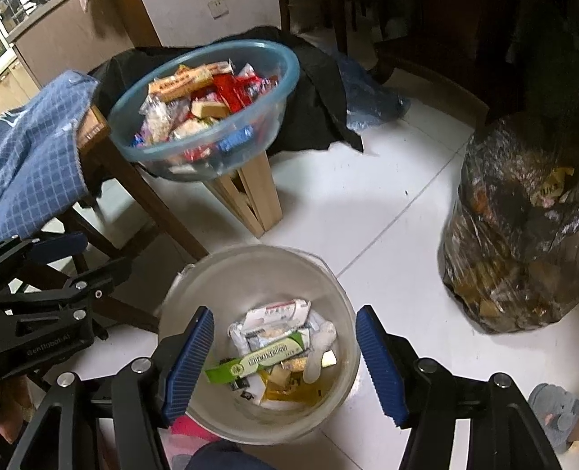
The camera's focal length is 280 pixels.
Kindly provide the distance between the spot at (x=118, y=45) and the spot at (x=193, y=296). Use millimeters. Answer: ~1377 mm
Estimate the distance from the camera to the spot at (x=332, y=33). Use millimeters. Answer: ~1260 mm
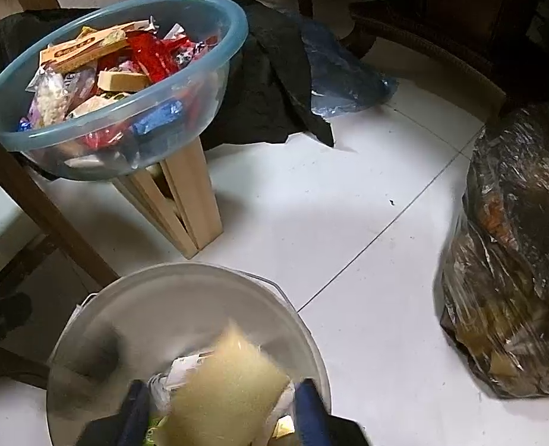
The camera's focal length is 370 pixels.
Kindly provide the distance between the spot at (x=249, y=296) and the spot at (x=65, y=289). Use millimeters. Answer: ~468 mm
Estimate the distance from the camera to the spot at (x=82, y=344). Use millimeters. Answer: ~310 mm
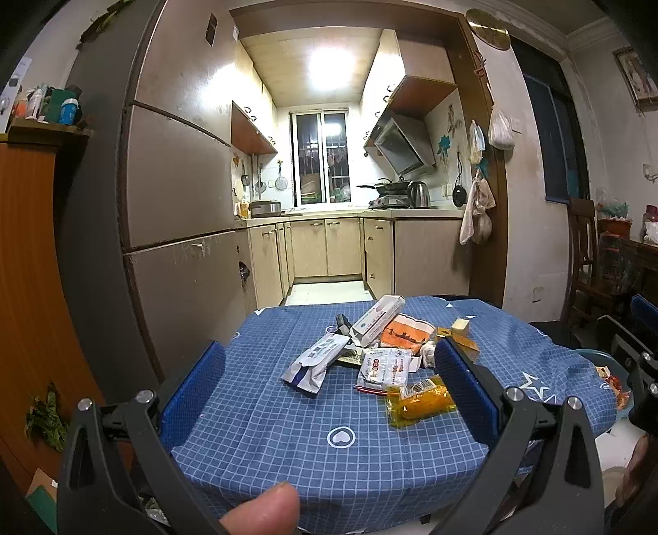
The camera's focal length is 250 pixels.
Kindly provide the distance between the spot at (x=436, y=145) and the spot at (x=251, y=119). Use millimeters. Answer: ~1541 mm
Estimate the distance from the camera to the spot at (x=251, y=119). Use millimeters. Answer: ~1747 mm
